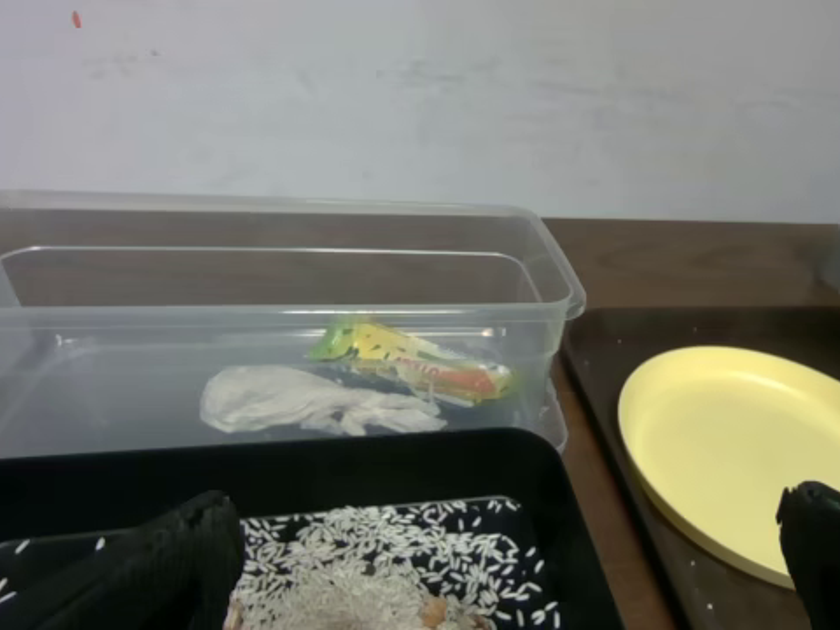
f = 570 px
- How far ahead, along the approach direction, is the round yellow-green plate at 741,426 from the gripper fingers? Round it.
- Around 22 cm to go.
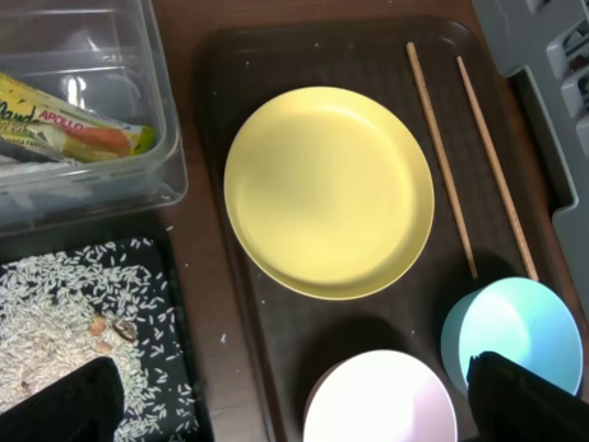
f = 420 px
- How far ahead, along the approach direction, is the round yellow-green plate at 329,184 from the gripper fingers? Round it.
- Around 28 cm to go.
